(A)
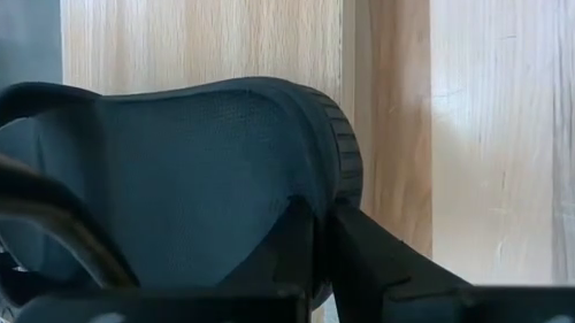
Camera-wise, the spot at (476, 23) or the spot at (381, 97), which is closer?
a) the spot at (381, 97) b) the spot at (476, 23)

b)

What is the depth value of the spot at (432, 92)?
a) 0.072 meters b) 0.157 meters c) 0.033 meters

b)

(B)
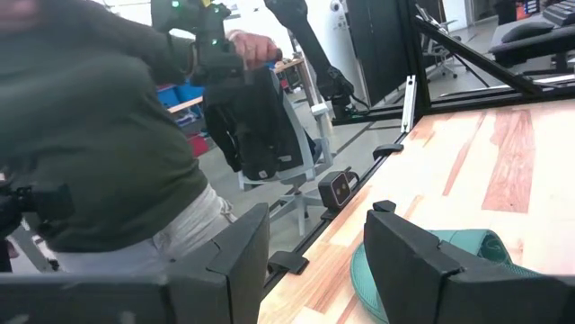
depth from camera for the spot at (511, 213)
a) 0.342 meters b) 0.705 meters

a)

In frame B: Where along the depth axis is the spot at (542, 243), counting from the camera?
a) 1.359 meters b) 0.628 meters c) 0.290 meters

c)

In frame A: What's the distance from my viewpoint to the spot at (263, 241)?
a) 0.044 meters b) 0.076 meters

b)

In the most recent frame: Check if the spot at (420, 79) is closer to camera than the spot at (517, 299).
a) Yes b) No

b)

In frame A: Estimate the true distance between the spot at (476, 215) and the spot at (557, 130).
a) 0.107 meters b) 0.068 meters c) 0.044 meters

c)

